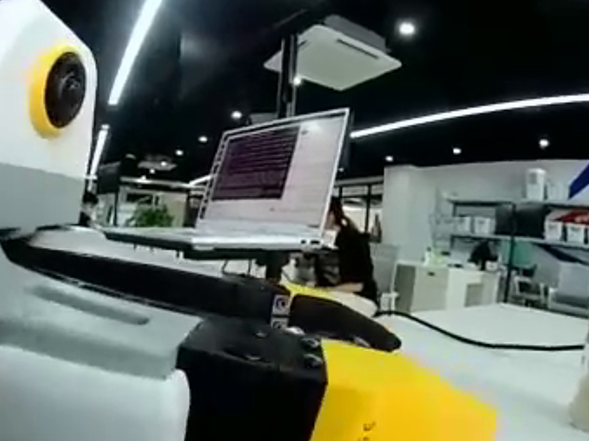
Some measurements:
| point column 25, row 113 camera range | 0.07m |
| point column 438, row 37 camera range | 2.95m |
| point column 256, row 141 camera range | 0.78m |
| point column 388, row 198 camera range | 5.59m |
